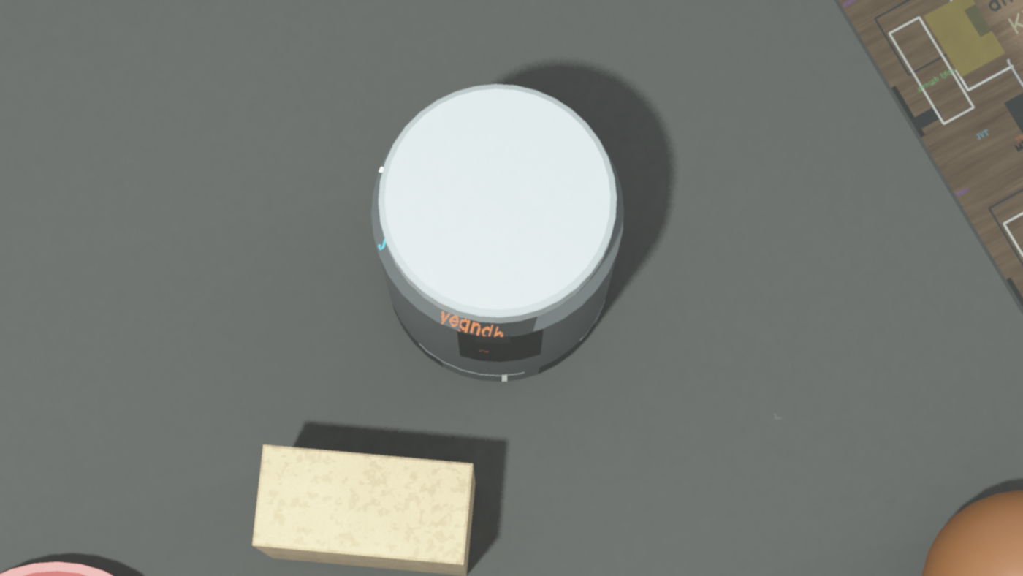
Report the depth value at the box at (364, 509). -> The camera is 73.5 centimetres from the box at (364, 509).
is the jar at (497, 231) nearer to camera compared to the point at (127, 513) -> Yes.
Find the depth of the point at (527, 366). -> I'd estimate 78.1 centimetres.
